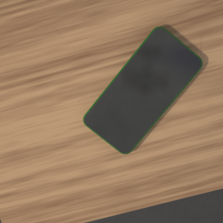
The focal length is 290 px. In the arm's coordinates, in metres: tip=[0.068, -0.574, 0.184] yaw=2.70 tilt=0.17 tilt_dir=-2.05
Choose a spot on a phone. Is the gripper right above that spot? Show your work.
Phone: at (142, 90)
Going straight down, the gripper lands at: (141, 93)
Gap right in the image ≈ 0.002 m
Gap up in the image ≈ 0.004 m
Image right, in the arm's axes = (cos(yaw), sin(yaw)) = (cos(2.70), sin(2.70)) = (-0.904, 0.427)
Image up, in the arm's axes = (-sin(yaw), cos(yaw)) = (-0.427, -0.904)
Move = gap right × image right + gap up × image up = 0.002 × (-0.904, 0.427) + 0.004 × (-0.427, -0.904) = (-0.004, -0.003) m
New position = tip + move = (0.068, -0.574) + (-0.004, -0.003) = (0.064, -0.577) m
Distance to move = √((-0.004)² + (-0.003)²) = 0.005 m
Lined up (within 0.02 m)? 0.005 < 0.02, so yes
